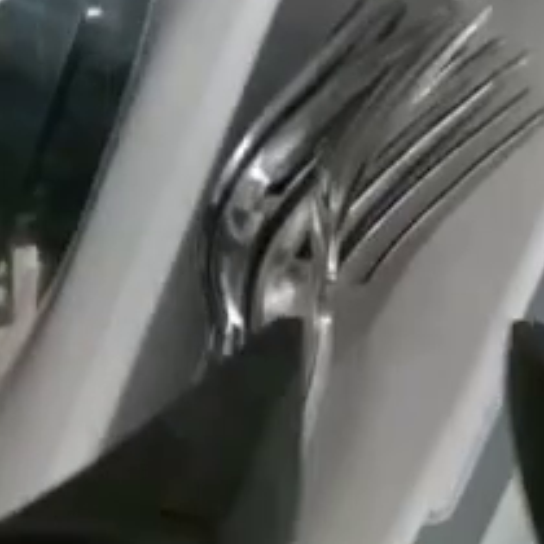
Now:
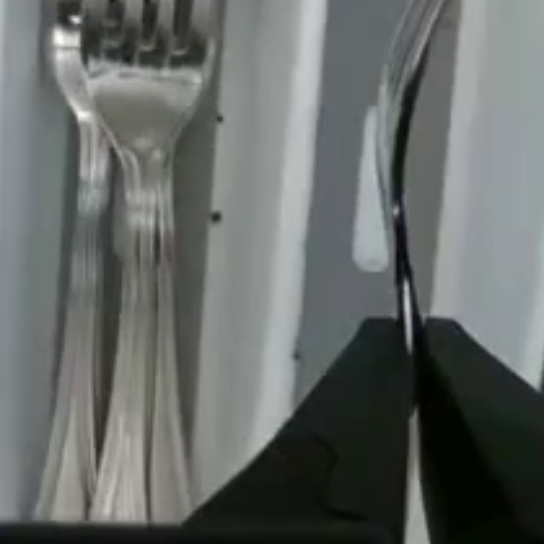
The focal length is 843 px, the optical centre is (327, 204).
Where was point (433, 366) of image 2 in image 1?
on the gripper
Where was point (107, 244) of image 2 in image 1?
hidden
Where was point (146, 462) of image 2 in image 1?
out of view
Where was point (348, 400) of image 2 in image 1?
on the gripper
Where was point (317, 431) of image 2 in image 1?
on the gripper
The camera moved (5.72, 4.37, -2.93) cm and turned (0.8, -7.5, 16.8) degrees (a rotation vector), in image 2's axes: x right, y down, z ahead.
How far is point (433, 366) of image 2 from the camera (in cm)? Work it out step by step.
In image 1: it moves with the camera, so can't triangulate
Depth ≈ 8.9 cm
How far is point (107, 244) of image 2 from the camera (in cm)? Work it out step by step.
In image 1: hidden, so can't triangulate
Depth ≈ 17.8 cm
